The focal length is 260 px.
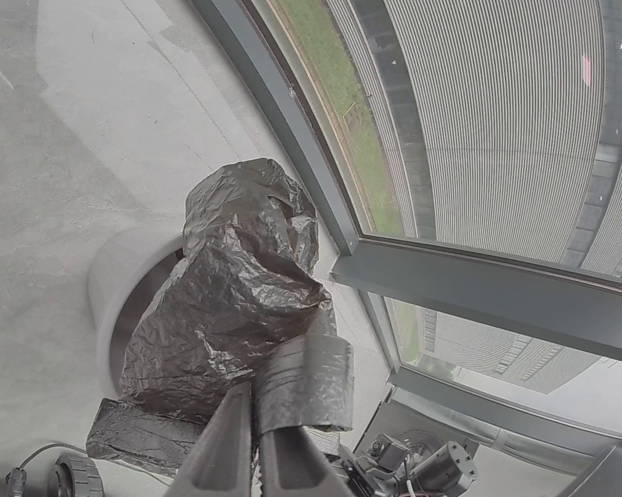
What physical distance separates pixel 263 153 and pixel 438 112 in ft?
1.193

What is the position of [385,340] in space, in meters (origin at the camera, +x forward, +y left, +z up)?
(1.373, -0.416, -0.496)

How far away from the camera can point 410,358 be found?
5.621 ft

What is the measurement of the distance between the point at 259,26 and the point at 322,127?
26.7cm

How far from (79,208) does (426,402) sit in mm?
2376

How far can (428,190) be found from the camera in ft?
2.014

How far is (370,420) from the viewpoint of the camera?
183.8cm

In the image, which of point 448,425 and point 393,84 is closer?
point 393,84

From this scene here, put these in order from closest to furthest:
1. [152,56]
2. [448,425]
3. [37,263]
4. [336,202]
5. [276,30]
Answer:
[37,263] < [152,56] < [276,30] < [336,202] < [448,425]

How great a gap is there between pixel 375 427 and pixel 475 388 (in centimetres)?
80.0

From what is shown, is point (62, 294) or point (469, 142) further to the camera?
point (469, 142)

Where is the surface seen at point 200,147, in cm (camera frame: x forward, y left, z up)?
(41.6, 19.2, 18.5)

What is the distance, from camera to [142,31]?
11.09 inches

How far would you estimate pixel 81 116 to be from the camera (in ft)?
0.805

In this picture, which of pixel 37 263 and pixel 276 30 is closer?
pixel 37 263

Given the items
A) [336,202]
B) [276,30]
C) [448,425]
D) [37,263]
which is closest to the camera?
[37,263]

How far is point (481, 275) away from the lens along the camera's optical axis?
2.104ft

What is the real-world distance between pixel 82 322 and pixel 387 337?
1381 mm

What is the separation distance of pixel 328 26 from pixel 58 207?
0.540 meters

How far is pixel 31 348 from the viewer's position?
8.64 inches

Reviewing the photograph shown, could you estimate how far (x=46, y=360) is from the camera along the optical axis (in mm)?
239

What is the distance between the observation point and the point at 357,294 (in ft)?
3.416

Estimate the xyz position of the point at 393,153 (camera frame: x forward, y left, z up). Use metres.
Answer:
(0.588, -0.197, 0.219)
